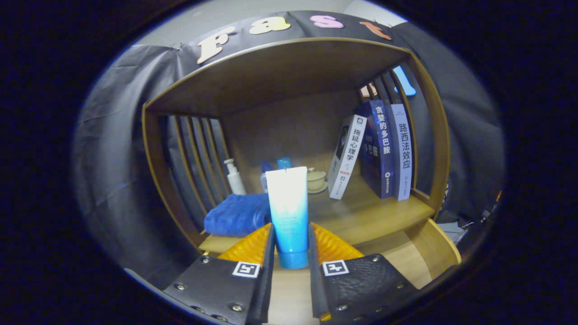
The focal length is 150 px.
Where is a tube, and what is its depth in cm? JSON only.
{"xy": [288, 212], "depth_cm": 12.0}
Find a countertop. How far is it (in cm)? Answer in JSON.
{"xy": [361, 216], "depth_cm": 28.0}
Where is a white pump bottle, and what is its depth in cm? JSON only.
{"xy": [235, 178], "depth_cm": 43.8}
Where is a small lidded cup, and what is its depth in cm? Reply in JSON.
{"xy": [315, 179], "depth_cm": 42.6}
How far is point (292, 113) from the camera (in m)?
0.48
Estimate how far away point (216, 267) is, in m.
0.05
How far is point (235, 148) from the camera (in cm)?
51.7
